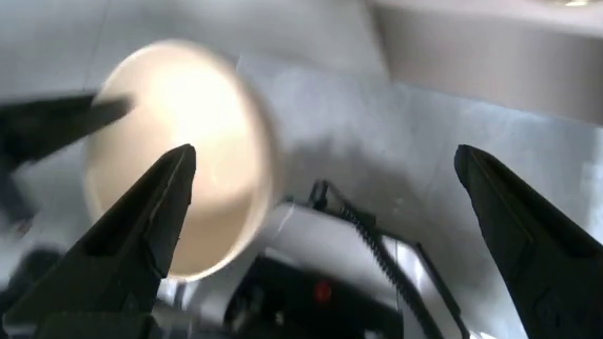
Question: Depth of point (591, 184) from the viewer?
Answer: 65.2 cm.

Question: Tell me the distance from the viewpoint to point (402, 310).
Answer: 52.6 cm.

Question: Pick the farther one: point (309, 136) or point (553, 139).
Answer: Point (309, 136).

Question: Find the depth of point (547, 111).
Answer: 60.4 cm.

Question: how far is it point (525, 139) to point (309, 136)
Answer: 46.2 cm.

